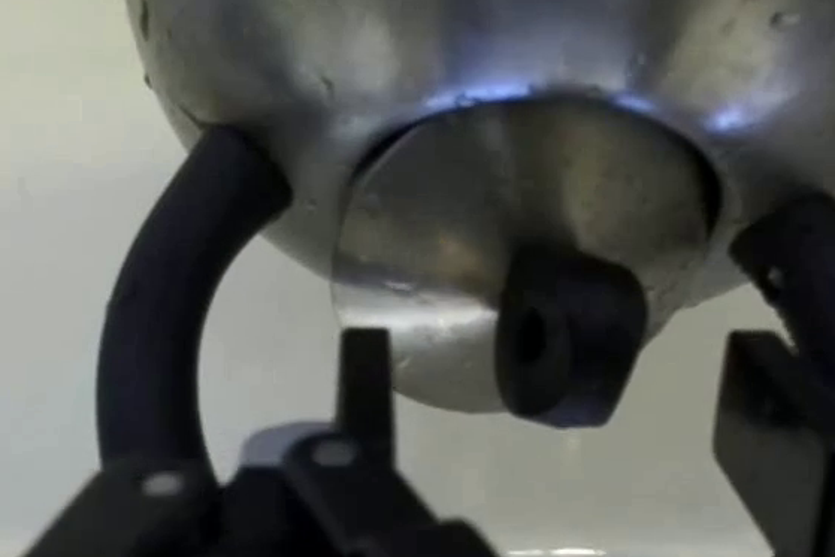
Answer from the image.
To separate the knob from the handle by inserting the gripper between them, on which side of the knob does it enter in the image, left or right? left
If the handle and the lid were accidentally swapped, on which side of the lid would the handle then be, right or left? right
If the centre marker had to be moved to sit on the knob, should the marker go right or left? right
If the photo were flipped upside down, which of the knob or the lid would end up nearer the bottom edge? the lid
